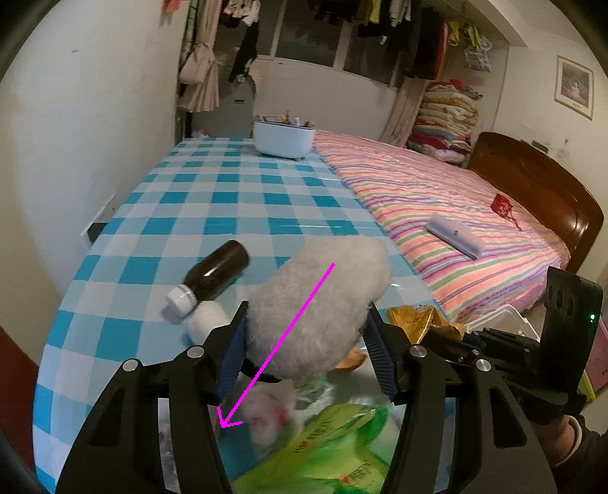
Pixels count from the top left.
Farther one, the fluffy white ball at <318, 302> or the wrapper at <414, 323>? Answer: The wrapper.
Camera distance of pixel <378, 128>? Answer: 2684 mm.
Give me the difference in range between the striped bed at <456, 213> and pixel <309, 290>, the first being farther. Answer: 566 mm.
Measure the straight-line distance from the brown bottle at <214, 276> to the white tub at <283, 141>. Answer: 579 mm.
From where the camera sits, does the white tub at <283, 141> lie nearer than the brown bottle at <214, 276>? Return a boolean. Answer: False
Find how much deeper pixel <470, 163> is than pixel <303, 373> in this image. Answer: 2011 mm.
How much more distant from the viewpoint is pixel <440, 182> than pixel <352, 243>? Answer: 896 mm.
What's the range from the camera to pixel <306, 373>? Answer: 89 mm.
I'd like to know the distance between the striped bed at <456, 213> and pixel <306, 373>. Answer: 783 mm.
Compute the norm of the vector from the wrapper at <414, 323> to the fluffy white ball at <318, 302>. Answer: 120 mm.
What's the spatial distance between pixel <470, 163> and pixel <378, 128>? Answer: 1275 mm.
